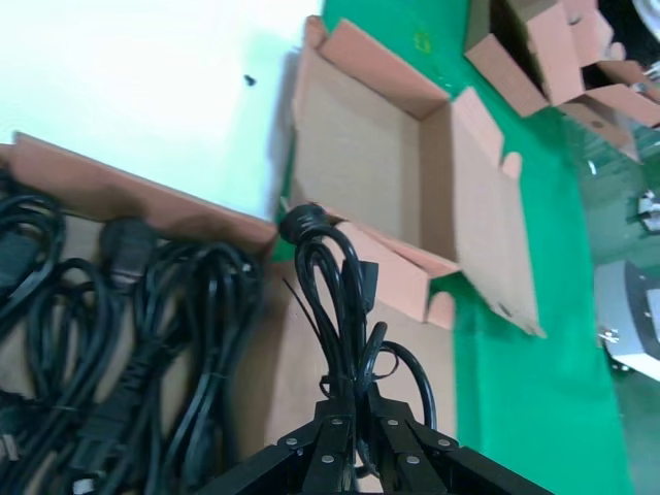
Query: From where the camera stands, is the point at column 70, row 64 or the point at column 646, row 364 closer?
Result: The point at column 70, row 64 is in front.
Query: Estimate the distance that separates the point at column 563, row 394 and the point at column 559, row 267.
Result: It comes to 8.2 in.
Query: camera distance: the point at column 414, row 237 less than the point at column 230, row 386? Answer yes or no.
Result: no
